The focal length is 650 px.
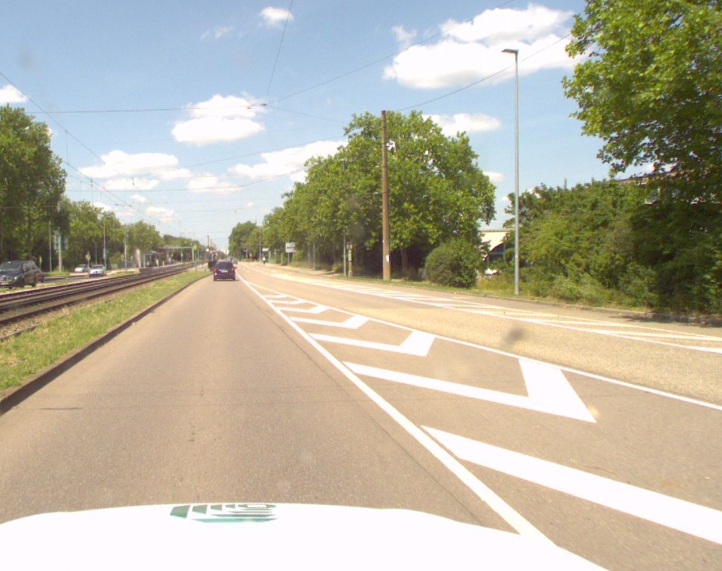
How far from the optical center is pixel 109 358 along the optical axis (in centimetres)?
982

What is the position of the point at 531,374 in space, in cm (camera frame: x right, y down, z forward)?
(212, 115, 948)

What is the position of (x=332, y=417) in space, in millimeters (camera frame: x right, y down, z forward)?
(-345, 1277, 6537)

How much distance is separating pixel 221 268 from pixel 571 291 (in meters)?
30.7

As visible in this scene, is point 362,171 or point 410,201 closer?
point 410,201

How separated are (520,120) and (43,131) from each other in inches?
2115

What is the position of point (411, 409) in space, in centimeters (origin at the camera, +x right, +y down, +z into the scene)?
(43, 124, 703)

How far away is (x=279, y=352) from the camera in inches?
432

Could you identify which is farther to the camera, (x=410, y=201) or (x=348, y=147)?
(x=348, y=147)

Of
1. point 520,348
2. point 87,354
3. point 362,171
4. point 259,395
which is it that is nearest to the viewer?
point 259,395

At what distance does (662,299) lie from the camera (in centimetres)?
2112

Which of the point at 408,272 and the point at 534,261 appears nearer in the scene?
the point at 534,261

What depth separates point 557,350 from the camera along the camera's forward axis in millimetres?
12203

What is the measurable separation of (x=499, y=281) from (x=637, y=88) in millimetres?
28105

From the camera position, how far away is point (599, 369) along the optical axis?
1014 cm

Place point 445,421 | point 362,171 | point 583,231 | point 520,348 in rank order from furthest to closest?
1. point 362,171
2. point 583,231
3. point 520,348
4. point 445,421

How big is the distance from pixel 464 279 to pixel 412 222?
14255mm

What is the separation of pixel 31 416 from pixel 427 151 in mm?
51809

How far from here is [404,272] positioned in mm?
58096

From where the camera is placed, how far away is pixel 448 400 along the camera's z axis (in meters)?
7.50

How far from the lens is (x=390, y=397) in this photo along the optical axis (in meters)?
7.64

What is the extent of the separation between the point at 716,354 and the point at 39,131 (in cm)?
6661

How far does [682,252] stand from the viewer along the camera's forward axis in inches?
786
